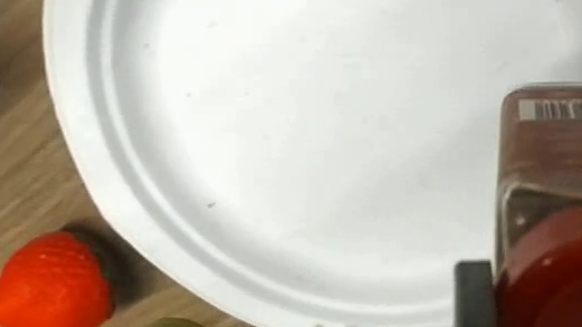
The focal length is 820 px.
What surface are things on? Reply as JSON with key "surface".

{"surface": "brown wood-grain tabletop"}

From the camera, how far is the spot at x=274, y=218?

The z-distance from the camera to the spot at x=274, y=218 is 342 millimetres.

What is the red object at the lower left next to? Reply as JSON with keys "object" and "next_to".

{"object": "red object", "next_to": "white plate"}

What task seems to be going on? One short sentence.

A gripper seems to be moving items on or around a plate on a table.

